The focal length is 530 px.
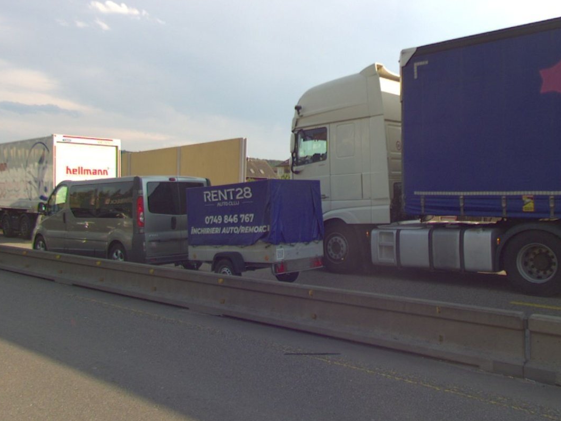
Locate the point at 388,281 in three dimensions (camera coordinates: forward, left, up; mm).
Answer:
(9449, -1949, -1226)

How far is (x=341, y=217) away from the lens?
796 cm

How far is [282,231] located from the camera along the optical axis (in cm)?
766

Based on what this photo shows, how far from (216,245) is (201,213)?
143cm

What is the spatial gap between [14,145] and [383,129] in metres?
16.8

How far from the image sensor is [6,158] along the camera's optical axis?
21.8 metres

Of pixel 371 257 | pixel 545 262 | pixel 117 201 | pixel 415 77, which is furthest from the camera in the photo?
pixel 117 201

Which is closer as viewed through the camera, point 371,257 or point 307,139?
point 371,257

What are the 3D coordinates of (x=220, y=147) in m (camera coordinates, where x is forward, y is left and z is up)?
(25.95, 2.92, 3.00)

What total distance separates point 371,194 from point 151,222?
3.97m

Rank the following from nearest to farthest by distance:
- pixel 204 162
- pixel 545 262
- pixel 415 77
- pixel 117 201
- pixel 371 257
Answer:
pixel 545 262 < pixel 415 77 < pixel 371 257 < pixel 117 201 < pixel 204 162

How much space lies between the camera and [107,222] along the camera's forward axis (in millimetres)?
10356

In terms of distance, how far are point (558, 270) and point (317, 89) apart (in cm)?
558

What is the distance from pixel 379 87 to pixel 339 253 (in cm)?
343

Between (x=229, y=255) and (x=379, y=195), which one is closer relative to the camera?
(x=229, y=255)

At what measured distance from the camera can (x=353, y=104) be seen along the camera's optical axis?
32.7 ft

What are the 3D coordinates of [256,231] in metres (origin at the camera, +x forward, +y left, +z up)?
(8.03, 0.35, -0.31)

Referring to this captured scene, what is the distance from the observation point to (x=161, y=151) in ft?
96.6

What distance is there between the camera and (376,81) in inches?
380

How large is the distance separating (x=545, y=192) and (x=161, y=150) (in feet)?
79.6

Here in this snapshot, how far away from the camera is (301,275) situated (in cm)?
896

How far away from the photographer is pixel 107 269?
8772 millimetres

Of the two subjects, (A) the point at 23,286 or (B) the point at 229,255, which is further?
(A) the point at 23,286
